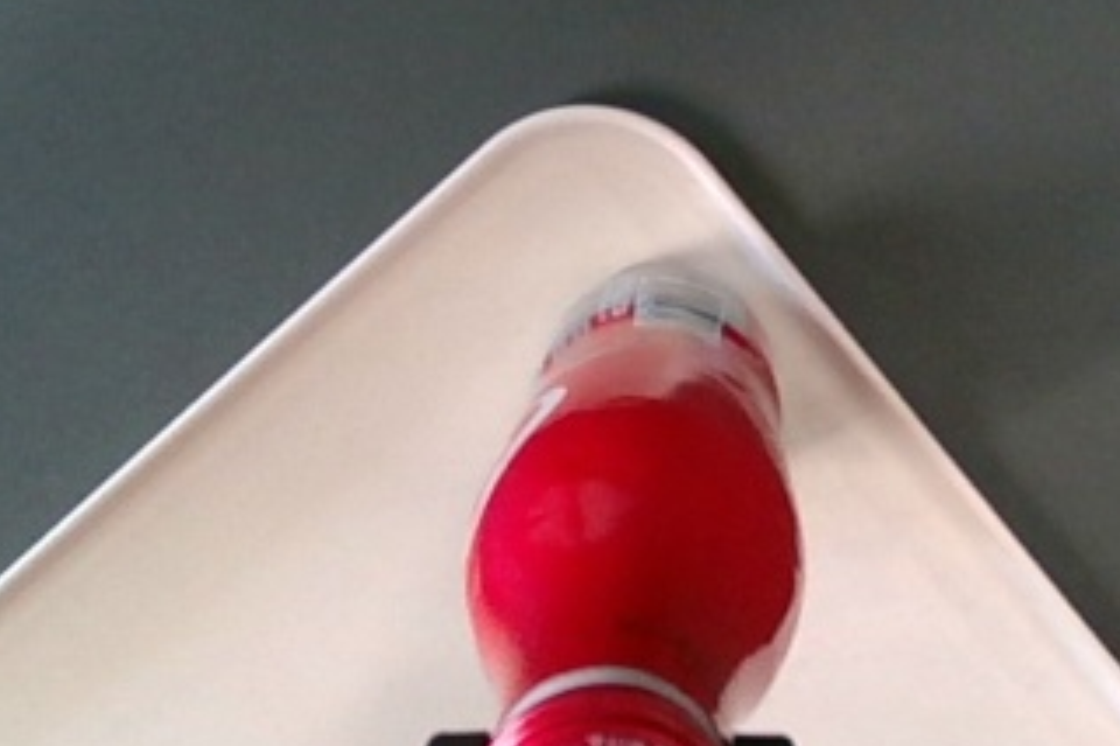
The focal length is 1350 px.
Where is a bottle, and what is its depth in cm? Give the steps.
Pixel: (635, 555)
Opposite edges: (468, 598), (770, 672)
Apparent span = sqrt((770 - 468)**2 + (672 - 598)**2) = 311 px
True span ~ 4.1 cm
Depth = focal length * true span / apparent span = 1350 * 4.1 / 311 = 17.8 cm
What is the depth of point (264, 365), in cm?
31.1
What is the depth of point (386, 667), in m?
0.322
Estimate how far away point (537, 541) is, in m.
0.172
